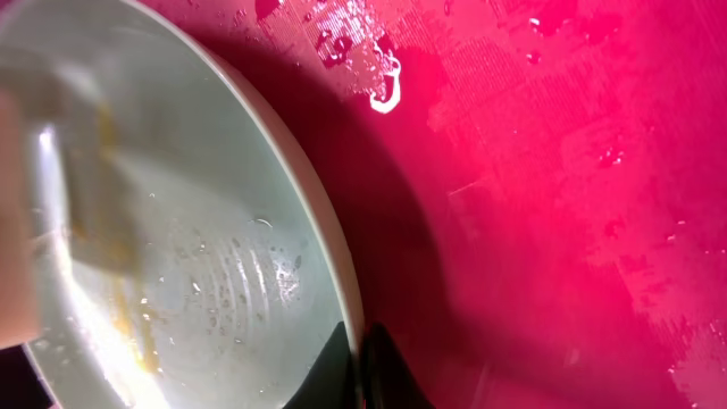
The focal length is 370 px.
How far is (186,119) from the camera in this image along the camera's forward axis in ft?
0.334

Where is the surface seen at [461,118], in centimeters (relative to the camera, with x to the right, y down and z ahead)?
(2.2, -1.8, 7.8)

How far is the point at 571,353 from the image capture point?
0.081m

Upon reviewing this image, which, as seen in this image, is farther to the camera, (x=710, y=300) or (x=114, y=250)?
(x=114, y=250)

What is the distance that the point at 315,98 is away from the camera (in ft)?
0.307

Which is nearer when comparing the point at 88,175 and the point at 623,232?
the point at 623,232

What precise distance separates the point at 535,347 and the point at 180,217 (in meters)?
0.104

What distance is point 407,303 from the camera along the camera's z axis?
0.318ft

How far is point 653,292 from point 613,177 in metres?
0.024

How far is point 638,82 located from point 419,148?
41mm

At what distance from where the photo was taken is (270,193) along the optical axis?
95 mm

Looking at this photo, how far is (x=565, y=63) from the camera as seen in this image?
0.068 m

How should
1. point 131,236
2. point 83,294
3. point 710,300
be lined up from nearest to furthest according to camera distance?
point 710,300, point 131,236, point 83,294

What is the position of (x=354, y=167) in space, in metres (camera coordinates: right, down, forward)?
(-0.001, -0.009, 0.093)

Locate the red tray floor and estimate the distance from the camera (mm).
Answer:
(545, 170), 74 mm

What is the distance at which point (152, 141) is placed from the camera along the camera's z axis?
0.110 meters

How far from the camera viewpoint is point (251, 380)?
0.115 meters
